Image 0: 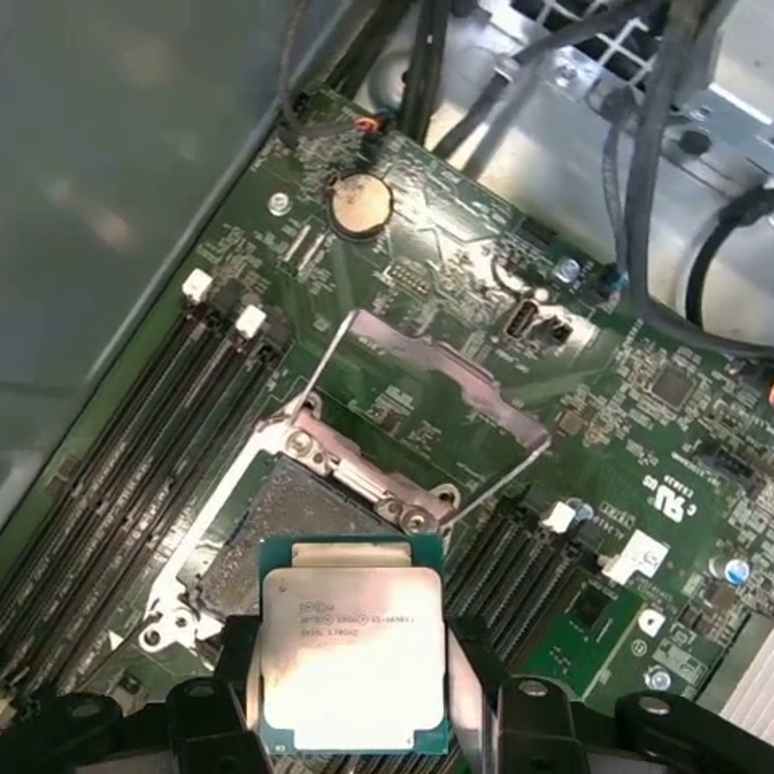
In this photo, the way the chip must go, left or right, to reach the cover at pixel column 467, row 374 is right.
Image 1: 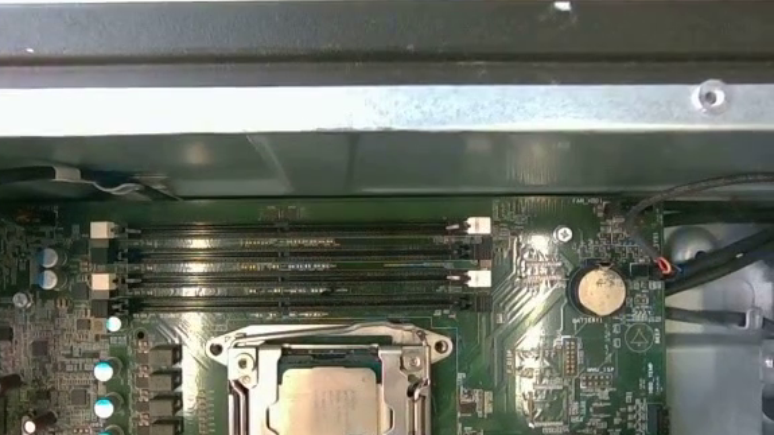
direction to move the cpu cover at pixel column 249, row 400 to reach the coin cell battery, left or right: right
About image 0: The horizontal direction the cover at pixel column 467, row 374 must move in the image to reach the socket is left.
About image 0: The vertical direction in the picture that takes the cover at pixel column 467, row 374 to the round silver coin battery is up.
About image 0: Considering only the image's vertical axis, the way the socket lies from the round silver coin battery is down.
